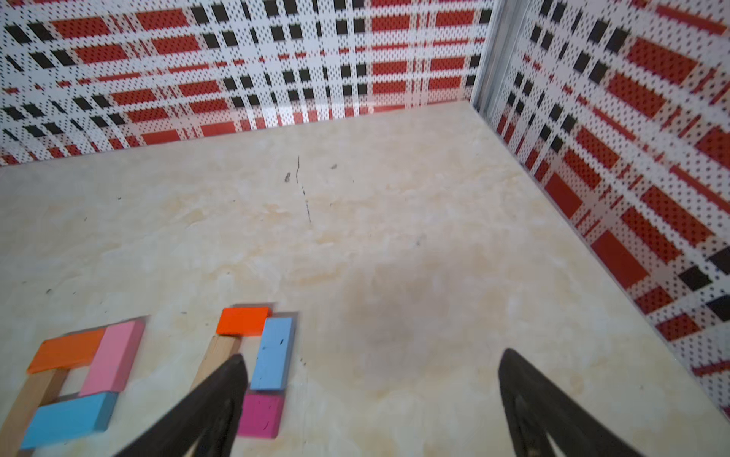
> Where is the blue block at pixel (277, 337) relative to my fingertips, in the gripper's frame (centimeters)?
left 9.2 centimeters / down 12.3 centimeters / forward 12.1 centimeters
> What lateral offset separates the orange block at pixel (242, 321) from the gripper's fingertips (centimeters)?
left 13.5 centimeters
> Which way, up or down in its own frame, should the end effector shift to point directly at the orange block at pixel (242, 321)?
down
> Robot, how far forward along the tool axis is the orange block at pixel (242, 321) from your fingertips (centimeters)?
approximately 13.7 centimeters
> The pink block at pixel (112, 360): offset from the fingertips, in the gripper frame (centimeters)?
left 25.1 centimeters / down 13.5 centimeters / forward 10.4 centimeters
